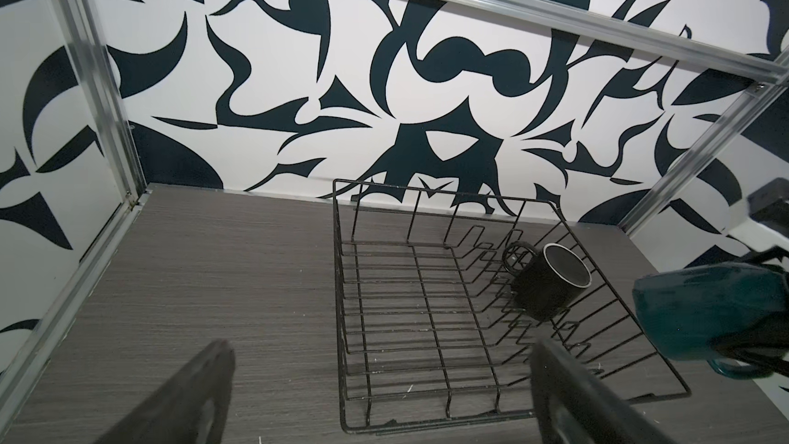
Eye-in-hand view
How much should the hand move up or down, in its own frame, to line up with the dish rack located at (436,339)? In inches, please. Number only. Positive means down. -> +13
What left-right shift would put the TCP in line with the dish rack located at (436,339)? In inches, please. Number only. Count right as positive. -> +4
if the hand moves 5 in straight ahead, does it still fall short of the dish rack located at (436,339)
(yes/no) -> Yes
